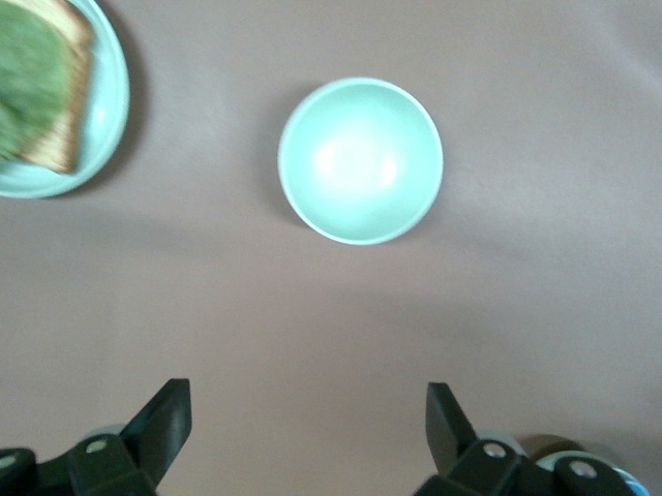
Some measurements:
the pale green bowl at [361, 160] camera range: 37.6 centimetres
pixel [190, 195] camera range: 38.5 centimetres
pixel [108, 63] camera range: 34.8 centimetres
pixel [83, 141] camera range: 36.0 centimetres
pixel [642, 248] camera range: 42.3 centimetres
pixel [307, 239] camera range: 40.1 centimetres
